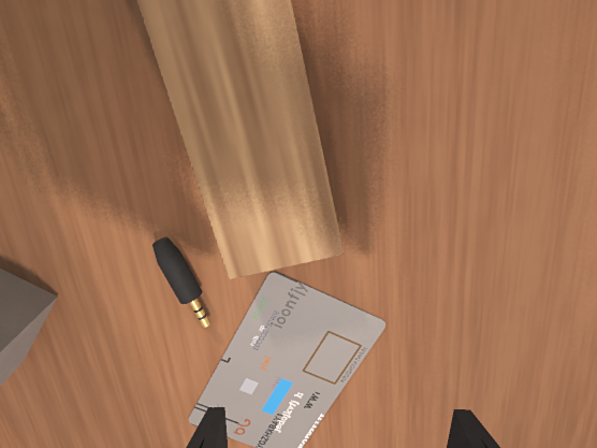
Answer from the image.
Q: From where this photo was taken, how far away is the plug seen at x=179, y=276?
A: ~0.148 m
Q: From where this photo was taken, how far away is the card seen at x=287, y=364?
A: ~0.173 m
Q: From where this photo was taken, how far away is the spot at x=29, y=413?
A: ~0.180 m
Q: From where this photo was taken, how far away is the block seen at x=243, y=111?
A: ~0.117 m
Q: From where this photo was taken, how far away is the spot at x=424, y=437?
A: ~0.191 m
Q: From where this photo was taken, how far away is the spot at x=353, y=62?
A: ~0.133 m
